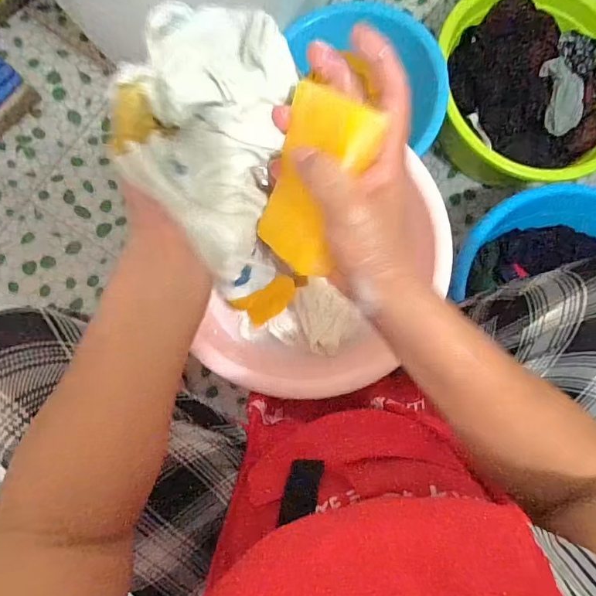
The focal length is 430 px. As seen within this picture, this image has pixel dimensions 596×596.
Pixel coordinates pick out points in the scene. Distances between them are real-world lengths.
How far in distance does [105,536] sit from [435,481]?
274 mm

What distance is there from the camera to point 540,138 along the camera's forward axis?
0.856 metres

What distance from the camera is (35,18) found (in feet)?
3.093

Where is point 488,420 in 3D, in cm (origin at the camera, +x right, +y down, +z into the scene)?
(13.5, 8.8, 28.9)

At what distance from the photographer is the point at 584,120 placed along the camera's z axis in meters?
0.839

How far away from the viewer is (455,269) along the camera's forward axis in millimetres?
729

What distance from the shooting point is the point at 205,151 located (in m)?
0.284

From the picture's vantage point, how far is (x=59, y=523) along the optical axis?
0.256 m

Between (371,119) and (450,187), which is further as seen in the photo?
(450,187)

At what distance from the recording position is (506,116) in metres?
0.855

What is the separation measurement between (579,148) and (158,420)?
0.925 m

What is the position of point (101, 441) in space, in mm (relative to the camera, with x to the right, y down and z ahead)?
(-124, 93, 275)

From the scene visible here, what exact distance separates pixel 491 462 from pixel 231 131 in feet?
0.954

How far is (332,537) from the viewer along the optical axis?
293 mm

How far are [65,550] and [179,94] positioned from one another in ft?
0.918

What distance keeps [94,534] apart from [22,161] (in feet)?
2.749

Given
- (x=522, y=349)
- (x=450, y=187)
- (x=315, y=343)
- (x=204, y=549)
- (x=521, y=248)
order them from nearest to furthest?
(x=204, y=549) → (x=522, y=349) → (x=315, y=343) → (x=521, y=248) → (x=450, y=187)

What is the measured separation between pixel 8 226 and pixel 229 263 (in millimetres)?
767

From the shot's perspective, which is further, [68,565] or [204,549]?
[204,549]

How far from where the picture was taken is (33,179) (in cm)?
88.7

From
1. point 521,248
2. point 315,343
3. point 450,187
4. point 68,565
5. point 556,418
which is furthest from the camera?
point 450,187

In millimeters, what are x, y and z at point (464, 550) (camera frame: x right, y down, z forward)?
(99, 151, 237)
